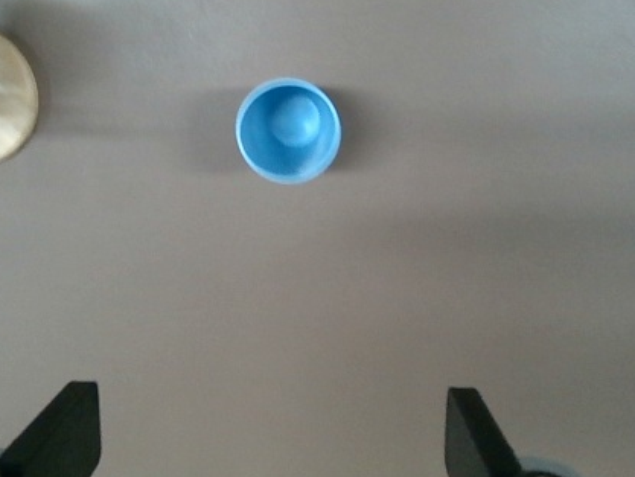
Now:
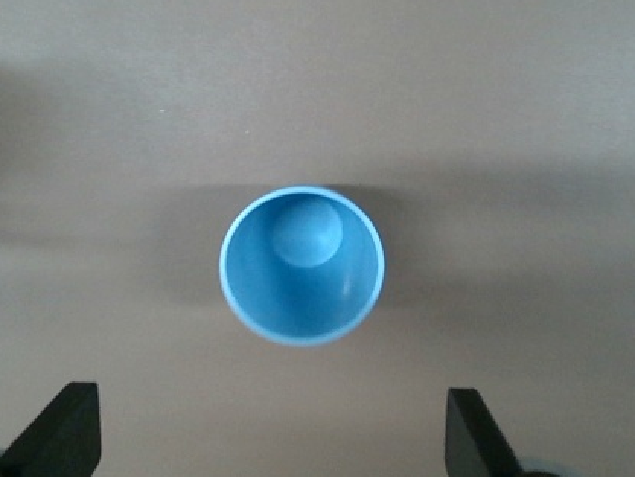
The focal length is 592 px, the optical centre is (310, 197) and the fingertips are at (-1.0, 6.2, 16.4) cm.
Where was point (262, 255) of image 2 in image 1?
[264, 134]
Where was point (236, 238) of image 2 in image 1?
[246, 119]
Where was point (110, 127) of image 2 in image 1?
[155, 49]
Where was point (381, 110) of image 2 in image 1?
[345, 32]
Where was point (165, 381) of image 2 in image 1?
[200, 229]
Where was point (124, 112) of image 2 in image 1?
[164, 38]
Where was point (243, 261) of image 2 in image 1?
[251, 134]
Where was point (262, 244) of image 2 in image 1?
[264, 127]
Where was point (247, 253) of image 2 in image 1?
[254, 131]
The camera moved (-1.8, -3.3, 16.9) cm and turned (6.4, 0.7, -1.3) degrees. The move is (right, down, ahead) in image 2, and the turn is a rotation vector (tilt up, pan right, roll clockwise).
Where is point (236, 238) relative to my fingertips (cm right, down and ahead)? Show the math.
Same point in image 1: (246, 119)
Lens distortion: small
Without the rotation = (246, 119) rotated by (-6.4, -0.7, 1.3) degrees = (240, 184)
Shift in y = 184 - 238 = -54 px
Pixels from centre = 184 - 197 = -13 px
Depth = (focal length * move down - pixels from centre * move ahead) / shift = (592 * (-3.3) - (-13) * 16.9) / (-54) = (-1953.6 - (-219.7)) / (-54) = -1733.9 / (-54) = 32.1 cm
Right of the camera = (x - centre x) * depth / focal length = (236 - 310) * 32.1 / 592 = -4.0 cm
Down from the camera = (y - centre y) * depth / focal length = (238 - 197) * 32.1 / 592 = 2.2 cm
From the fingertips = (right, down, depth) - fingertips = (-4.0, 2.2, 32.1) - (-1.0, 6.2, 16.4) = (-3.0, -4.0, 15.7) cm
Is that point where the fingertips would close? no
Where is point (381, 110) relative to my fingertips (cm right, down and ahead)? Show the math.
Same point in image 1: (345, 32)
Lens distortion: small
Without the rotation = (345, 32) rotated by (-6.4, -0.7, 1.3) degrees = (340, 102)
Shift in x = 340 - 381 = -41 px
Pixels from centre = 340 - 310 = 30 px
Depth = (focal length * move right - pixels from centre * move ahead) / shift = (592 * (-1.8) - 30 * 16.9) / (-41) = (-1065.6 - 507) / (-41) = -1572.6 / (-41) = 38.4 cm
Right of the camera = (x - centre x) * depth / focal length = (381 - 310) * 38.4 / 592 = 4.6 cm
Down from the camera = (y - centre y) * depth / focal length = (110 - 197) * 38.4 / 592 = -5.6 cm
From the fingertips = (right, down, depth) - fingertips = (4.6, -5.6, 38.4) - (-1.0, 6.2, 16.4) = (5.6, -11.8, 22.0) cm
Is that point where the fingertips would close? no
